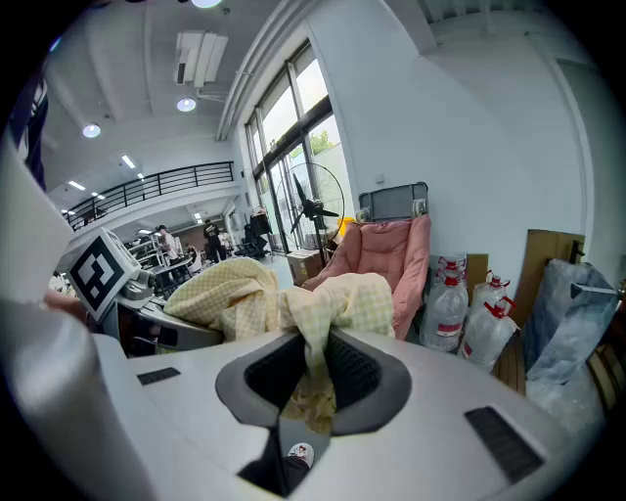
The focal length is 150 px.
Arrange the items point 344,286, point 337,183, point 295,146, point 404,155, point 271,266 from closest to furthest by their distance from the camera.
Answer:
1. point 344,286
2. point 404,155
3. point 337,183
4. point 295,146
5. point 271,266

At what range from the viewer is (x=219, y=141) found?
4.489 metres

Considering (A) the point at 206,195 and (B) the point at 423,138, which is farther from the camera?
(A) the point at 206,195

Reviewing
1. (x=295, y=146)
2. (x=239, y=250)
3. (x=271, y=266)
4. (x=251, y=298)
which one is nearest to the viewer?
(x=251, y=298)

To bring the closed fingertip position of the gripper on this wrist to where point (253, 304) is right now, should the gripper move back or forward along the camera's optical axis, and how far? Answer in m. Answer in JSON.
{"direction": "forward", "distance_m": 0.042}

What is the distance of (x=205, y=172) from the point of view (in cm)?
446.9

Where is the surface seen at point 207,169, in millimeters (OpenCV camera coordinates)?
(-4063, -3114, 4491)

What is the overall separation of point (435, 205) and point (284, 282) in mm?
2410

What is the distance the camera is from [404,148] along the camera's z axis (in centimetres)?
113.1

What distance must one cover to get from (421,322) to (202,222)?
7056 mm

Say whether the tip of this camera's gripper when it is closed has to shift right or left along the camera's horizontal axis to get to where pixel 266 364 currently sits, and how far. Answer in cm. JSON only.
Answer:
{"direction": "left", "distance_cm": 1.8}

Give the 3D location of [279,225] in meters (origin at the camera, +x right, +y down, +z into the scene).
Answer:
(-0.971, -0.713, 3.965)

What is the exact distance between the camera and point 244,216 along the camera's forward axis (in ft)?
16.501

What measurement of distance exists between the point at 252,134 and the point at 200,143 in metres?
2.354

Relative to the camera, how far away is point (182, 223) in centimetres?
474.8

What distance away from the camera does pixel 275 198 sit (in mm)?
3834

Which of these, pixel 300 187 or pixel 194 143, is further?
pixel 194 143

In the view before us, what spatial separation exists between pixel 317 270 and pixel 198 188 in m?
5.588

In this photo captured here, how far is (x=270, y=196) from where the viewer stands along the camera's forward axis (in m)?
4.116

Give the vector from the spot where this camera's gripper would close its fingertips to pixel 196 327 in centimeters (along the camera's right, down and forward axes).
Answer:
(-11.7, 2.7, 1.4)

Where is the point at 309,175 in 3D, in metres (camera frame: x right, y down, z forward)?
(-0.098, -1.467, 2.675)

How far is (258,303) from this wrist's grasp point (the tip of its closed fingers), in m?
0.068

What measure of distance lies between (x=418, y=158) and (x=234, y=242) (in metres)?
5.425

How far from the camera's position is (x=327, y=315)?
97 millimetres

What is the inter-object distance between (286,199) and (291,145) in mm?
1237

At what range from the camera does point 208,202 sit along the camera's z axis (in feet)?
16.520

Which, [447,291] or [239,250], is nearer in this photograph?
[447,291]
